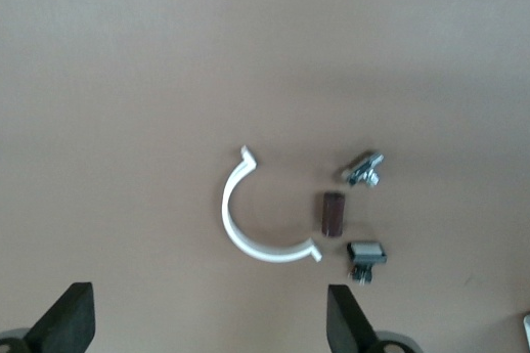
Prompt: With pixel x growing to the right, is the white curved bracket's x-coordinate smaller or larger than the gripper's in the camera image?
Response: larger

Prompt: If the gripper needs to reach the dark cylinder at [333, 199], does it go left or right from the camera's viewpoint?
Response: right

